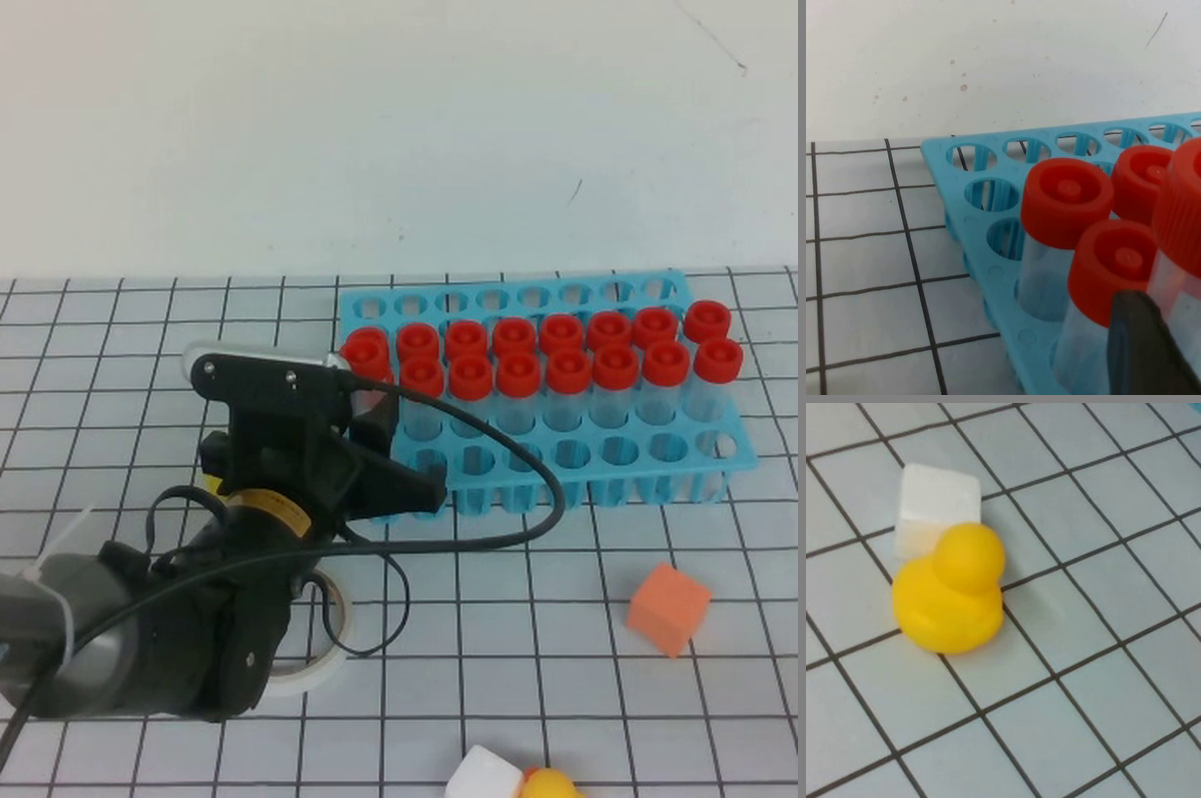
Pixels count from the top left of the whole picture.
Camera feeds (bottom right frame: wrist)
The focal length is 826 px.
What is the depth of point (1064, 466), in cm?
42.6
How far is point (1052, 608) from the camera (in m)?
0.376
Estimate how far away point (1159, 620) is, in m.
0.392
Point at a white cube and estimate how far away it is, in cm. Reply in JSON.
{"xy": [938, 502], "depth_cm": 35.3}
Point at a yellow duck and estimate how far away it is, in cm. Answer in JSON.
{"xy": [950, 594], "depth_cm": 33.4}
